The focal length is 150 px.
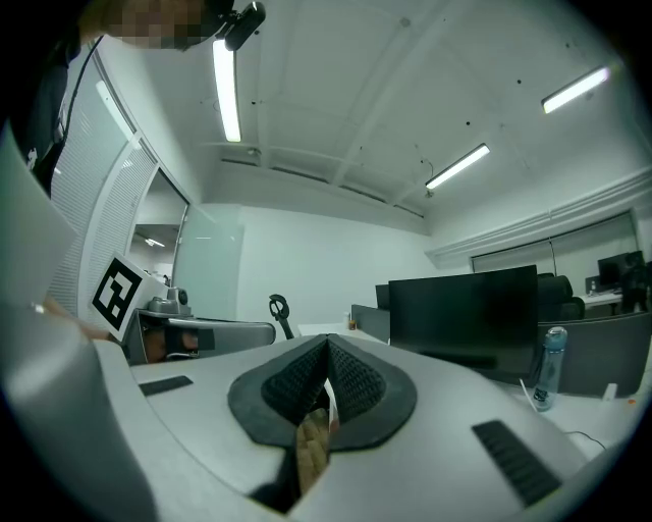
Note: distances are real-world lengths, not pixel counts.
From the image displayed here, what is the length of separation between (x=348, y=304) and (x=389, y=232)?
1.866m

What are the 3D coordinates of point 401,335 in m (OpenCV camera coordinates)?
(0.355, 0.367, 0.651)

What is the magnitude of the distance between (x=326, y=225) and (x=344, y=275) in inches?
38.75

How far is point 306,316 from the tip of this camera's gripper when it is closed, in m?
2.370

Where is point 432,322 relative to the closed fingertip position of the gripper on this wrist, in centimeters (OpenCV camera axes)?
(43.9, 20.8, 43.0)

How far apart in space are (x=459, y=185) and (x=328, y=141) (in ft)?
9.809

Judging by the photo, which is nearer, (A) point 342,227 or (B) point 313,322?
(B) point 313,322

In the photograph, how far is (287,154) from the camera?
2691 mm

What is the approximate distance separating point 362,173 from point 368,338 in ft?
10.412

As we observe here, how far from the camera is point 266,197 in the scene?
2613 mm

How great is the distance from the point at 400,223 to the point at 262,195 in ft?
10.450

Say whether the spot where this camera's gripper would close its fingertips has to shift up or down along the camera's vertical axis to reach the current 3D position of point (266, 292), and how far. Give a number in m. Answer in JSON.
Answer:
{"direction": "down", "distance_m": 0.442}

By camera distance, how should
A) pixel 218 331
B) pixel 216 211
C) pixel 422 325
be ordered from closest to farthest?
1. pixel 218 331
2. pixel 422 325
3. pixel 216 211

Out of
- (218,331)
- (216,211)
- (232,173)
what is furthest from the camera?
(232,173)

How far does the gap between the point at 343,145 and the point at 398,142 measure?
96.8 cm

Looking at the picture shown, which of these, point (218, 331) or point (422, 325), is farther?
point (422, 325)

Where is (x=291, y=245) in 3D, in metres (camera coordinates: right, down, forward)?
(-0.603, -0.239, 2.523)

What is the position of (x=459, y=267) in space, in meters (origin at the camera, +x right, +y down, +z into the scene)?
(3.094, 0.192, 2.948)

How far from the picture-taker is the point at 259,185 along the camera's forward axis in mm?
2634

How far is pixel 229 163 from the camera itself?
2541mm

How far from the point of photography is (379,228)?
10.612 ft

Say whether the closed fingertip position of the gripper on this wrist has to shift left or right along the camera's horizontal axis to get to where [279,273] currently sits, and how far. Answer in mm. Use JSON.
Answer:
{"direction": "left", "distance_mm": 751}

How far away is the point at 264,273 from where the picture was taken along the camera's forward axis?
2272mm

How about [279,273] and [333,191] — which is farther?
[333,191]

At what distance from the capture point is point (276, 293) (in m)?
2.255

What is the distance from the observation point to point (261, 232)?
2.415m

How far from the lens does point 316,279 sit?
250.2 centimetres
